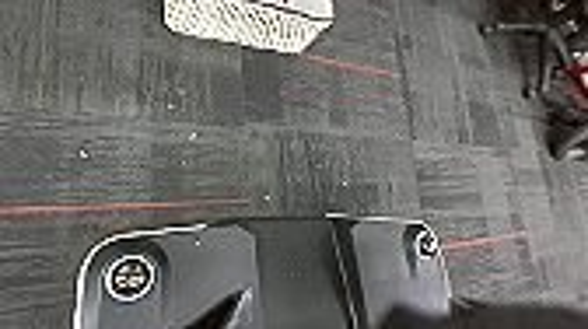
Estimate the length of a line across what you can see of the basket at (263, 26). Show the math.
True size ≈ 41.7 cm
Endpoints: (166, 26), (330, 26)
Size in the image = 330 − 166 = 164 px
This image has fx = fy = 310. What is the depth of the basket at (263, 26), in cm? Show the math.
Distance = focal length × true size ÷ size in the image = 310 × 41.7 ÷ 164 = 78.8 cm
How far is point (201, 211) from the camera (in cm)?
73.5
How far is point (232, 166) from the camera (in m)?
0.794
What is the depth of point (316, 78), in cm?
98.1
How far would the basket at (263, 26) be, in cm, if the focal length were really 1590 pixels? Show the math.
Distance = focal length × true size ÷ size in the image = 1590 × 41.7 ÷ 164 = 404.3 cm
